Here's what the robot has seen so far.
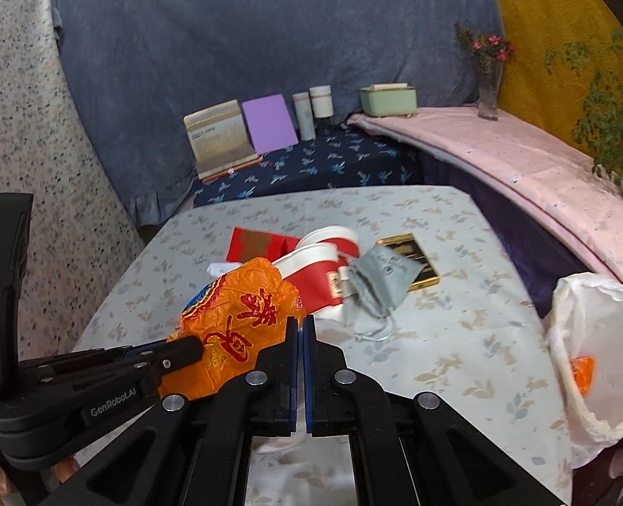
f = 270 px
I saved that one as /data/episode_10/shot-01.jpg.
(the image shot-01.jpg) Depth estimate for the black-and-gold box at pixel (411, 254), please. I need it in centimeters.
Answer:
About 32.9 centimetres.
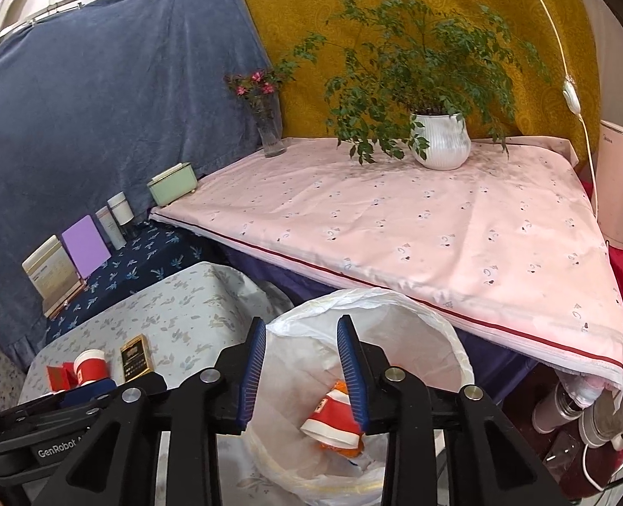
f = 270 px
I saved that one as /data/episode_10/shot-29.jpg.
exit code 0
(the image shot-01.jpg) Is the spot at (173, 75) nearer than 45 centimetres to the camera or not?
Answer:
no
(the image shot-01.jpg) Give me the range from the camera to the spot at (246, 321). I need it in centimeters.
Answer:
Looks like 17.3 centimetres.
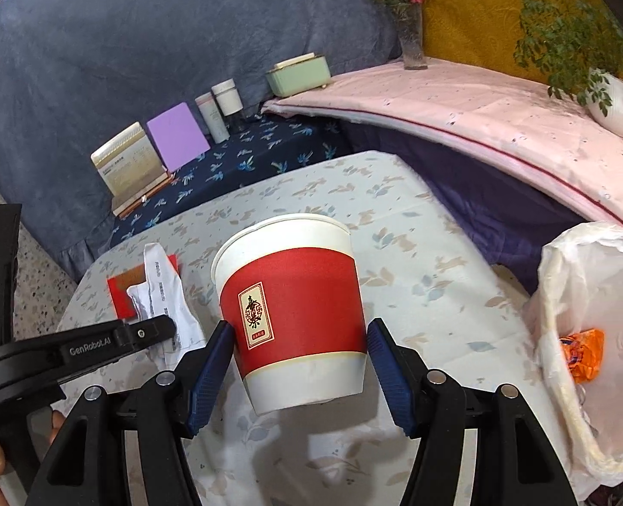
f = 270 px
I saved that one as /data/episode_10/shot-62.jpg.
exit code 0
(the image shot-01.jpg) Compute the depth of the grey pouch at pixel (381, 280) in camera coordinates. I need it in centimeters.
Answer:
It's about 30.5 centimetres away.
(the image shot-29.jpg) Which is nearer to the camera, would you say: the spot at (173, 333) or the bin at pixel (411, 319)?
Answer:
The bin at pixel (411, 319) is closer to the camera.
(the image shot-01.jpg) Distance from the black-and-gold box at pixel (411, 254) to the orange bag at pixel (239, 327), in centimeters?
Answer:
Estimated: 24.4 centimetres.
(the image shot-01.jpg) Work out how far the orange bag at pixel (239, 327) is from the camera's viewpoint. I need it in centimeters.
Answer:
I'd estimate 17.0 centimetres.
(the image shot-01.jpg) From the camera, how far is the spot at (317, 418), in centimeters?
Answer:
6.6 centimetres from the camera.
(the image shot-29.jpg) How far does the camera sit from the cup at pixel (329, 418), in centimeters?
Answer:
The cup at pixel (329, 418) sits about 35.0 centimetres away.
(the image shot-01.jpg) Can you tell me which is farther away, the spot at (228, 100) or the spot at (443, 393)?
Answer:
The spot at (228, 100) is deeper.
